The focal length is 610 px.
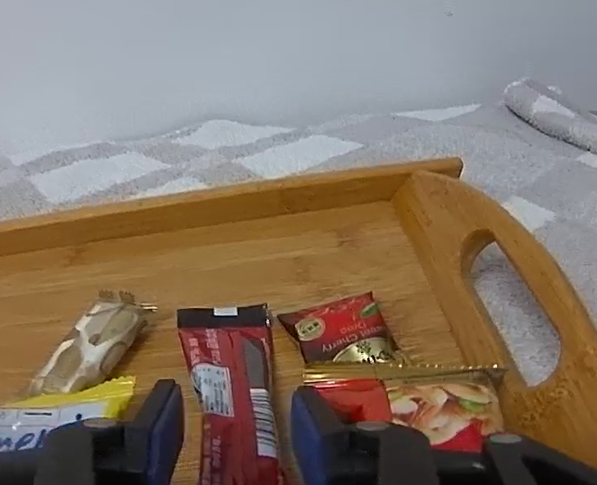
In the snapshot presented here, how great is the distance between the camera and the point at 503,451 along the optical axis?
0.285 ft

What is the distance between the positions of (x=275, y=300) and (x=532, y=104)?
312mm

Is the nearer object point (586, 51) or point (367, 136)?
point (367, 136)

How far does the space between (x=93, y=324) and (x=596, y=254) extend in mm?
243

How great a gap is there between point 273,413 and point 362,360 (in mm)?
40

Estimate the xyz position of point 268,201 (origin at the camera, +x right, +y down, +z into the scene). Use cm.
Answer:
(-1.6, -2.1, 31.9)

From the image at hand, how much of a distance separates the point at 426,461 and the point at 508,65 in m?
0.532

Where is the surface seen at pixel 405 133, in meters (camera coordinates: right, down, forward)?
(0.083, -0.083, 0.461)

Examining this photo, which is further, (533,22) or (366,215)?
(533,22)

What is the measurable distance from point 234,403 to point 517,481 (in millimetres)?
124

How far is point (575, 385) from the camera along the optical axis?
0.172 metres

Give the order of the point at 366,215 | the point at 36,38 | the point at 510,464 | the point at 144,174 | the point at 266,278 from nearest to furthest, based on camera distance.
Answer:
the point at 510,464
the point at 266,278
the point at 366,215
the point at 144,174
the point at 36,38

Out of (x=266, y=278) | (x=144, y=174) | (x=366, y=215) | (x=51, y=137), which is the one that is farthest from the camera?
(x=51, y=137)

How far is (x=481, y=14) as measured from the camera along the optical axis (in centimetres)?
51.5

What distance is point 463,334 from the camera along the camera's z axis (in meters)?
0.229

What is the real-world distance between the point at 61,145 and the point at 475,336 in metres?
0.470

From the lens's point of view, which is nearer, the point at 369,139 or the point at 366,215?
the point at 366,215

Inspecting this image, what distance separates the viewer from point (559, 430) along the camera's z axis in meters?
0.169

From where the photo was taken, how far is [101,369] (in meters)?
0.219

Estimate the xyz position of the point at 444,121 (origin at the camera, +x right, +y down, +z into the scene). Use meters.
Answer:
(0.121, -0.099, 0.487)

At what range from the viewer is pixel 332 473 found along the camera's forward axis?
0.307 feet

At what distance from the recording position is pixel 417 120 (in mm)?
498

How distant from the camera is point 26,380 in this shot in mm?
230
